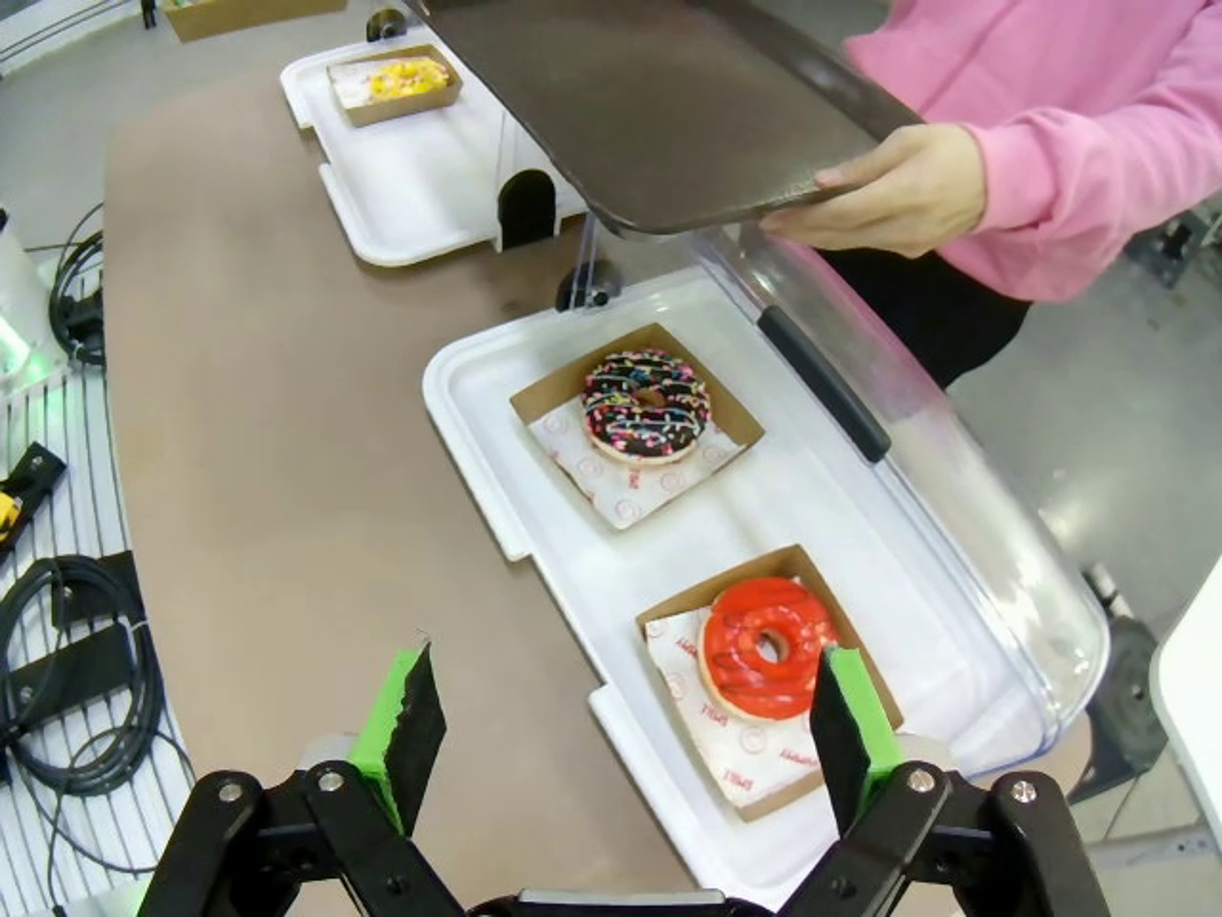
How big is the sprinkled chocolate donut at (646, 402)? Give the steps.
Physical span ~ 9.1 cm
Edges: (583, 406), (709, 406)
Apparent span = 709 - 583 = 126 px
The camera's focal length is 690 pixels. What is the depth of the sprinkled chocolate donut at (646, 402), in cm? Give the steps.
Distance = focal length * physical span / apparent span = 690 * 9.1 / 126 = 49.8 cm
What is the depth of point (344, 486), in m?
0.474
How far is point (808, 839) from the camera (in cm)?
38.7
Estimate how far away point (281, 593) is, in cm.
42.8
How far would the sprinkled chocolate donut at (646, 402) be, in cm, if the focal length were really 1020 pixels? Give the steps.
Distance = focal length * physical span / apparent span = 1020 * 9.1 / 126 = 73.7 cm
